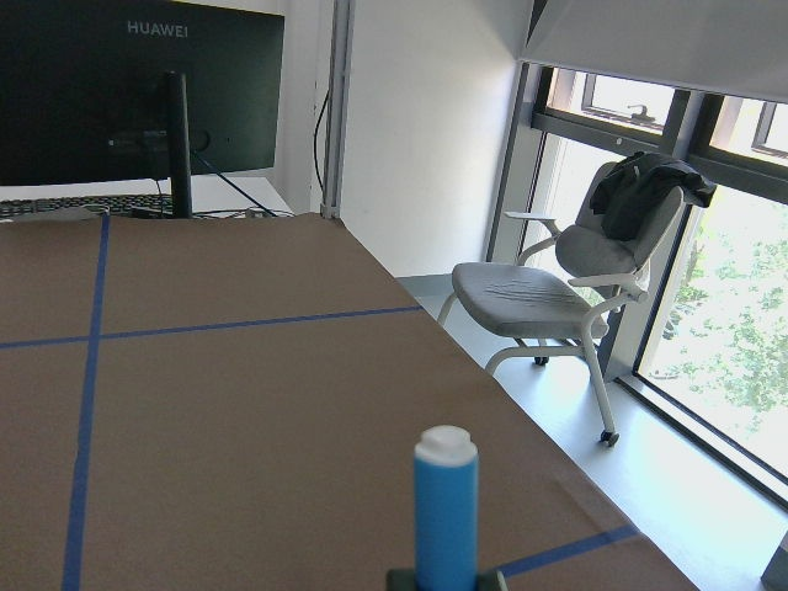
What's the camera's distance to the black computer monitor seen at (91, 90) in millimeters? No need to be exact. 963 mm
